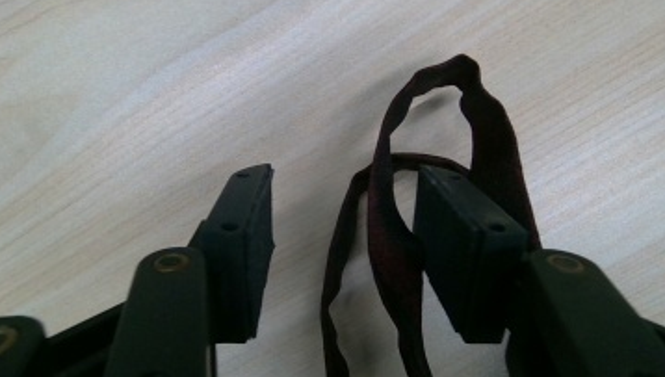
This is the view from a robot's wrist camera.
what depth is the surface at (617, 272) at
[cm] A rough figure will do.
13 cm.
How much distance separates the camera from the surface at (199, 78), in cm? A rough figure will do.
13 cm.
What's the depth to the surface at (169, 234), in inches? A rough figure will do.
5 in.
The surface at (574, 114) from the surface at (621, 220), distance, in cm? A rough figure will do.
4 cm.
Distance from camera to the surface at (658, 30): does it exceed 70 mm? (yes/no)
Yes.
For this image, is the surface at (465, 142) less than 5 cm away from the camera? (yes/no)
No.
